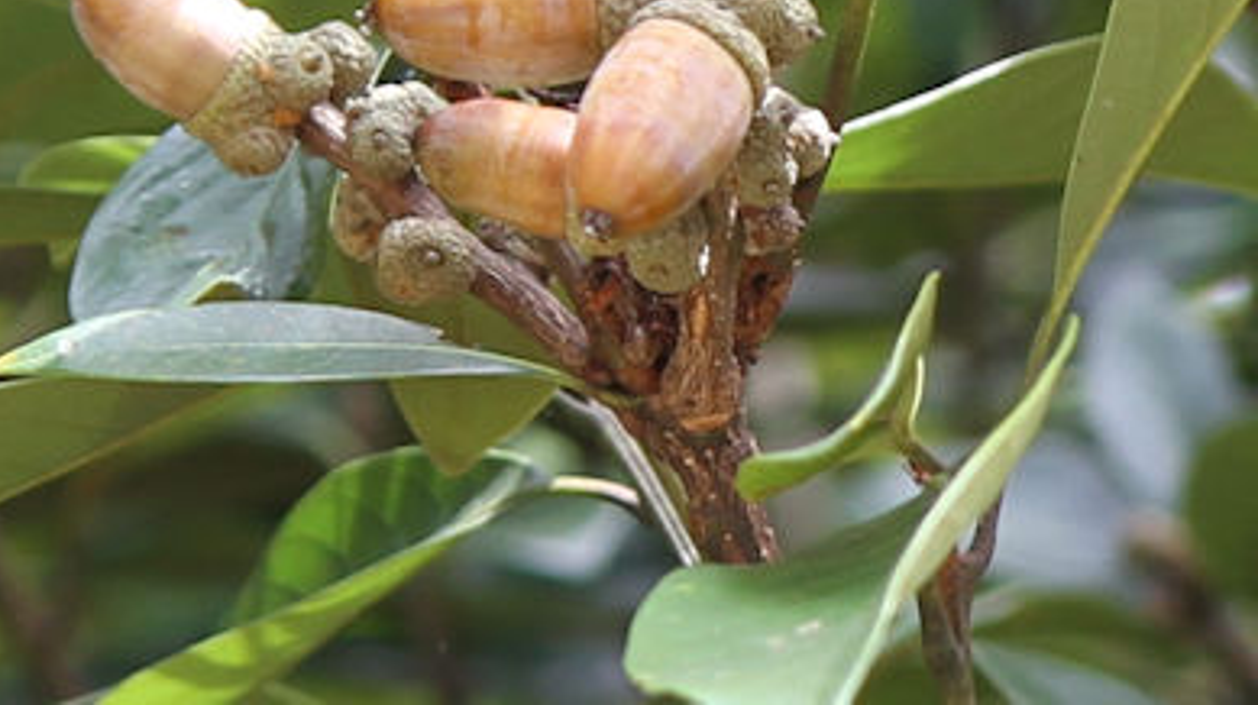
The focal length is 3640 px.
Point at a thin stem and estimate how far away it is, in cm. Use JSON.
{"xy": [486, 260], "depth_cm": 30.8}
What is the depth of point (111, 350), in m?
0.29
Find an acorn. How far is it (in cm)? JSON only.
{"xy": [531, 1], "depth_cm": 30.2}
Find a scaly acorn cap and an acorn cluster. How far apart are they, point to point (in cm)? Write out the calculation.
Scaly acorn cap: at (716, 30), depth ≈ 29.1 cm
Acorn cluster: at (512, 88), depth ≈ 31.8 cm
Difference in the image plane ≈ 1.7 cm
Depth difference = 31.8 - 29.1 = 2.7 cm
Distance = √(difference in the image plane² + depth difference²) = √(1.7² + 2.7²) = 3.2 cm
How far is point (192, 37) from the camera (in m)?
0.31
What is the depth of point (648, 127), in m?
0.28
